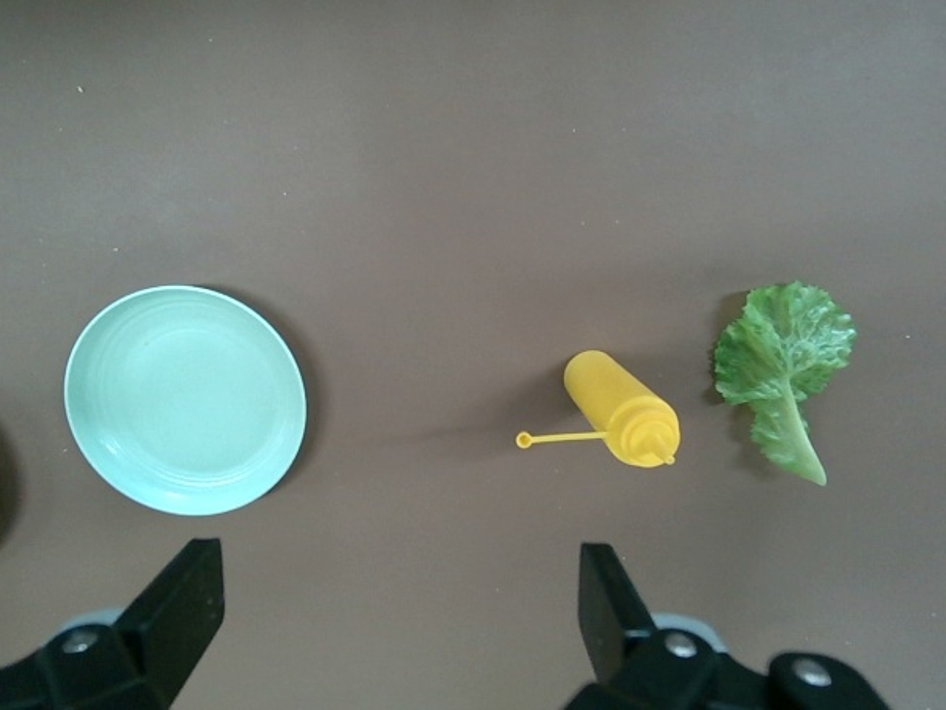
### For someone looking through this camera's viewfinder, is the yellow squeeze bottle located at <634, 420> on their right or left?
right

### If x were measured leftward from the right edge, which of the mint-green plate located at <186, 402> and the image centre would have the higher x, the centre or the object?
the object

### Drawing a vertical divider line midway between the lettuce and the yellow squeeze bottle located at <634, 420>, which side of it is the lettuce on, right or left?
right

